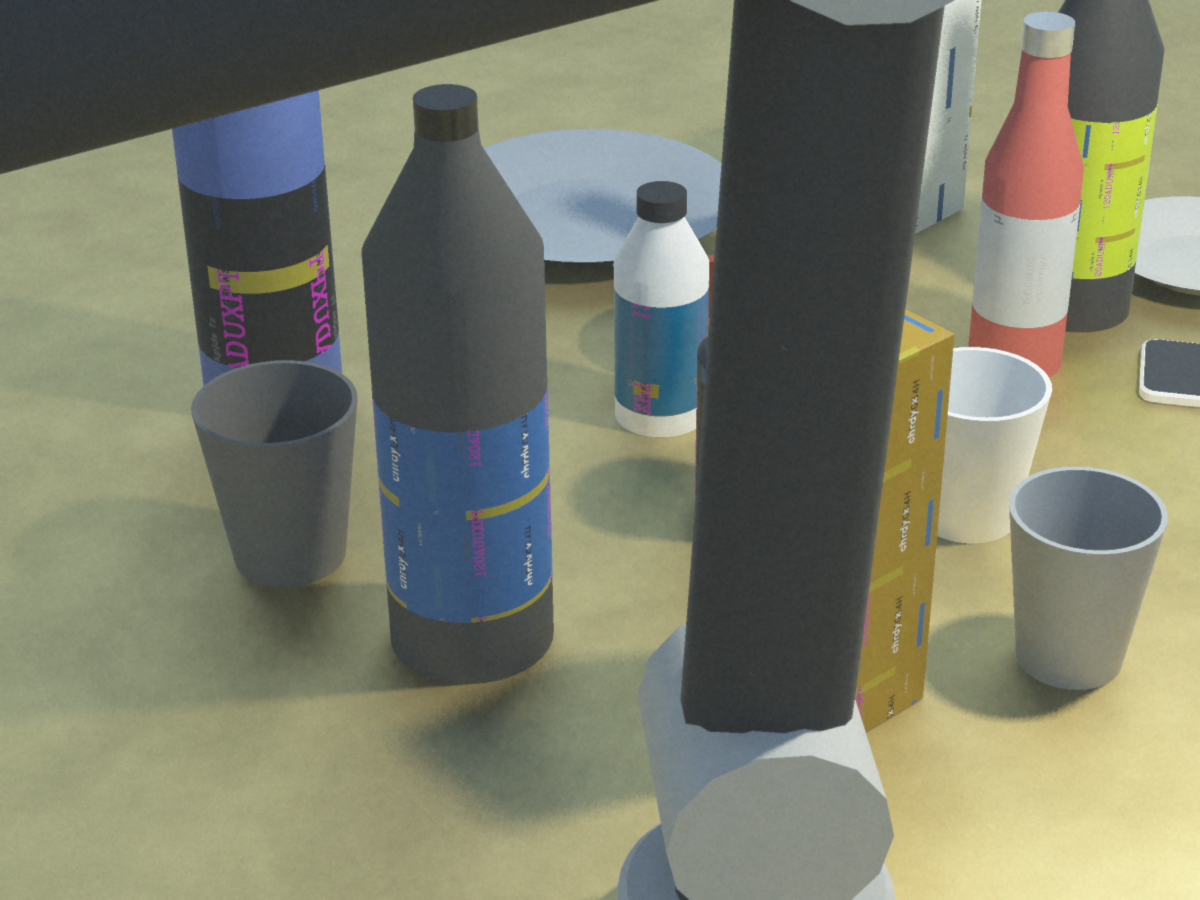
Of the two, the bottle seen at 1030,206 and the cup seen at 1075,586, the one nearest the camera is the cup.
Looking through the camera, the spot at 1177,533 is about one thousand two hundred seventy-one millimetres away.
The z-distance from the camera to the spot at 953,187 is one thousand six hundred two millimetres.
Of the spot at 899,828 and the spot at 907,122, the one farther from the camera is the spot at 899,828.
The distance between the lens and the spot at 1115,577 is one thousand one hundred three millimetres.
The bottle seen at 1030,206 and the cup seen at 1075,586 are three hundred twenty-four millimetres apart.
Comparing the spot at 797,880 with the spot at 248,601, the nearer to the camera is the spot at 797,880.
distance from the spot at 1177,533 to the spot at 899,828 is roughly three hundred nine millimetres
